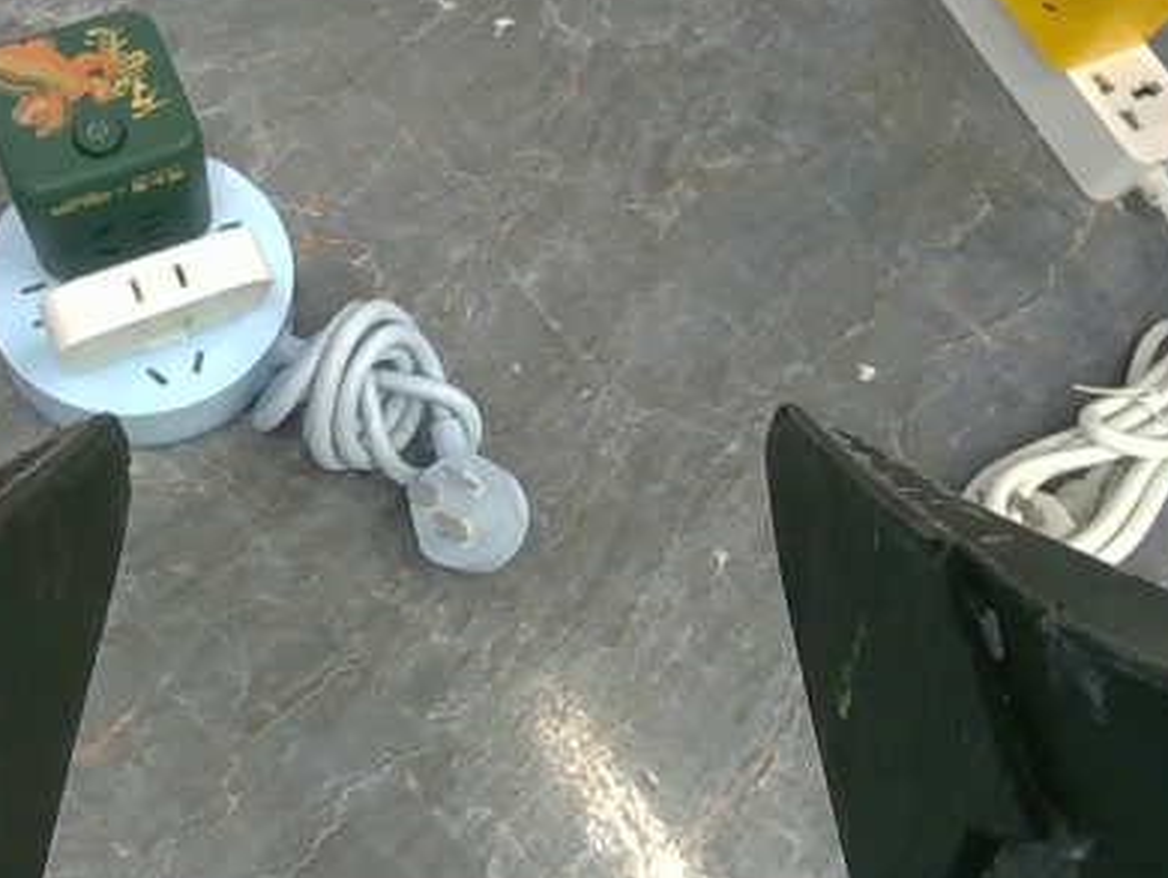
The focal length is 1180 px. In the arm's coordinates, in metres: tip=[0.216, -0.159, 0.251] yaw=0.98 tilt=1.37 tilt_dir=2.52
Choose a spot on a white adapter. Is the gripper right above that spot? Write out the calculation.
White adapter: pixel (127, 310)
Spot straight below the gripper: (337, 719)
Offset right in the image ≈ -0.065 m
Offset up in the image ≈ 0.092 m
Image right, in the arm's axes = (cos(yaw), sin(yaw)) = (cos(0.98), sin(0.98)) = (0.557, 0.830)
Image up, in the arm's axes = (-sin(yaw), cos(yaw)) = (-0.830, 0.557)
Move = offset right × image right + offset up × image up = -0.065 × (0.557, 0.830) + 0.092 × (-0.830, 0.557) = (-0.113, -0.003) m
New position = tip + move = (0.216, -0.159) + (-0.113, -0.003) = (0.103, -0.162) m
Length of the move = √((-0.113)² + (-0.003)²) = 0.113 m
Lined up (within 0.02 m)? 0.113 ≥ 0.02, so no
